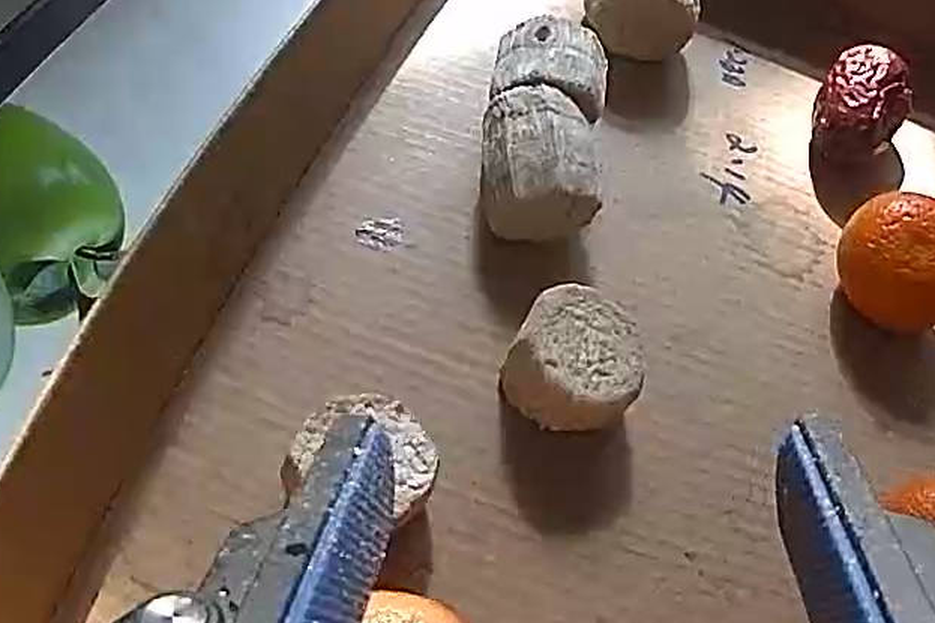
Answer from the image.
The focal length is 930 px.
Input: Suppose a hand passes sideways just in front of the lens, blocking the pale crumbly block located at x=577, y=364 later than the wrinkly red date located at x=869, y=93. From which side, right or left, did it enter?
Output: right
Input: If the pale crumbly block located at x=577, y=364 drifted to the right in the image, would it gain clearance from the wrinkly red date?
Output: no
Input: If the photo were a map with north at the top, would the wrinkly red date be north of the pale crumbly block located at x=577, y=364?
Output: yes
